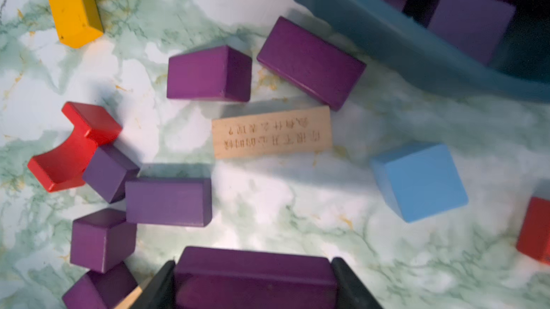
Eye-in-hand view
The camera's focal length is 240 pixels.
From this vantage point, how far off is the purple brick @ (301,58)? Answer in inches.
5.7
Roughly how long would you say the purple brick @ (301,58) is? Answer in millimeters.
59
